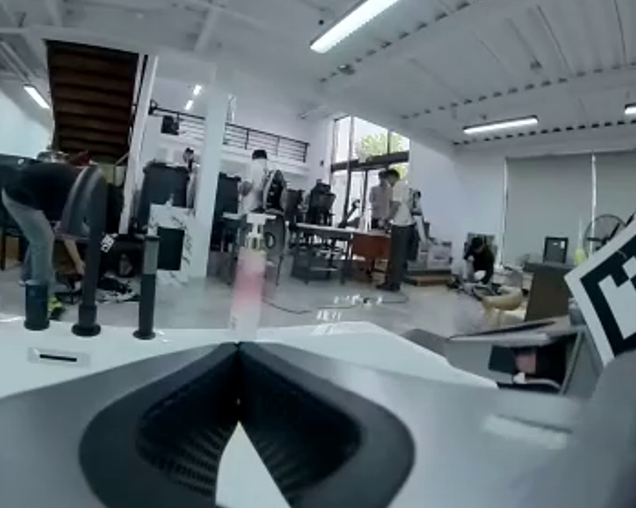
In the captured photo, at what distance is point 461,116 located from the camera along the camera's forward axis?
4.344m

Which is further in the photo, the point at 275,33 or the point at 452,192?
the point at 452,192

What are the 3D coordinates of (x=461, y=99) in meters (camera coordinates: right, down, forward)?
(2.342, -2.270, 3.858)

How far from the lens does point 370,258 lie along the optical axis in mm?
4531

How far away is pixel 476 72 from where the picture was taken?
3052 mm

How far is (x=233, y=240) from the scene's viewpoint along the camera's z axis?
3574 mm

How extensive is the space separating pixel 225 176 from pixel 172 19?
6.645 ft

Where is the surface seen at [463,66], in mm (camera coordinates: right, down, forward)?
(1961, -2233, 2977)

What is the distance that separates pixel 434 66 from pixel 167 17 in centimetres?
327.7

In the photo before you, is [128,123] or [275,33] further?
[128,123]

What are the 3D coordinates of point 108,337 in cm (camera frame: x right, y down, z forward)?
(-36.3, 16.6, 40.2)

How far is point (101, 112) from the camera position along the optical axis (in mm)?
2875

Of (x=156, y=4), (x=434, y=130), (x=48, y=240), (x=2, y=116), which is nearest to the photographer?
(x=48, y=240)

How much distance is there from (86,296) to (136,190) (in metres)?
3.237

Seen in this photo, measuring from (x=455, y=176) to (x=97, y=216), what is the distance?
6.430m

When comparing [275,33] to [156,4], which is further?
[275,33]

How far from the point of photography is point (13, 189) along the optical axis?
40.73 inches

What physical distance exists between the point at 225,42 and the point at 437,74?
2.790 m

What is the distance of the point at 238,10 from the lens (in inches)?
81.58

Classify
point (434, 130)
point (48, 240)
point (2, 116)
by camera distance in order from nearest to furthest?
point (48, 240) < point (2, 116) < point (434, 130)

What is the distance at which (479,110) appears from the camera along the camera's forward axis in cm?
406.6

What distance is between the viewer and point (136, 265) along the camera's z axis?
2.567 m

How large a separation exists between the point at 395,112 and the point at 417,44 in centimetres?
223.9
